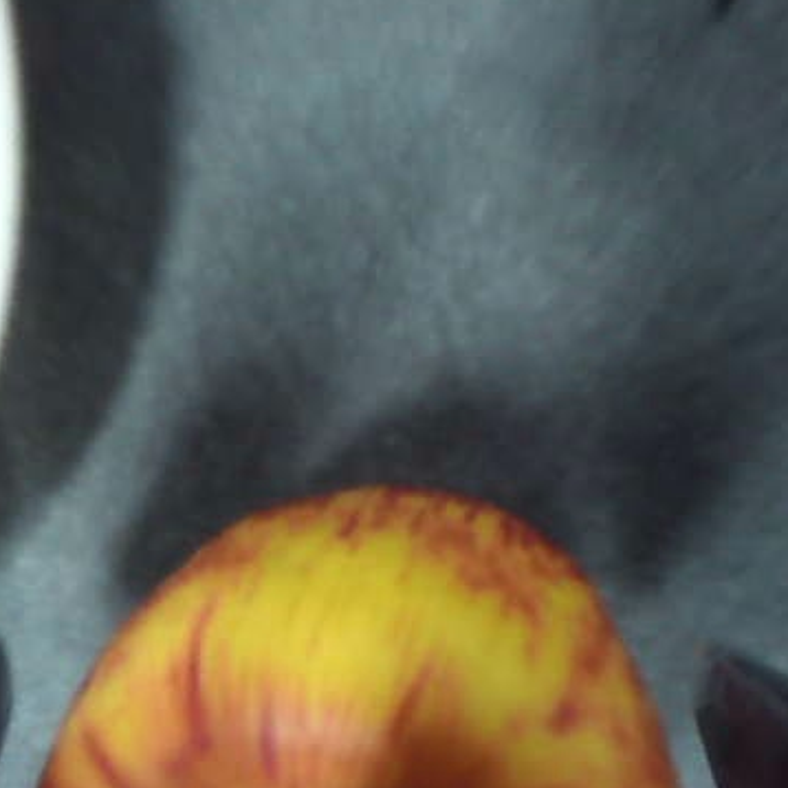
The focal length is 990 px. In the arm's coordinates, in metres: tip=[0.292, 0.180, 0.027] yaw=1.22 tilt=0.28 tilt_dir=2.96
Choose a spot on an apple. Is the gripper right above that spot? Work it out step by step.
Apple: at (353, 742)
Where the gripper would land: (358, 668)
Error right in the picture ~ 0.001 m
Error up in the picture ~ 0.007 m (measured in the arm's xy plane; from this camera angle, the point appears below the landing spot)
Picture right, in the arm's axes = (cos(yaw), sin(yaw)) = (cos(1.22), sin(1.22)) = (0.344, 0.939)
Picture up, in the arm's axes = (-sin(yaw), cos(yaw)) = (-0.939, 0.344)
Move = error right * picture right + error up * picture up = 0.001 * (0.344, 0.939) + 0.007 * (-0.939, 0.344) = (-0.006, 0.003) m
Goal = tip + move = (0.292, 0.180) + (-0.006, 0.003) = (0.286, 0.183) m
Distance to move = sqrt((-0.006)**2 + 0.003**2) = 0.007 m
Lined up (within 0.02 m)? 0.007 < 0.02, so yes
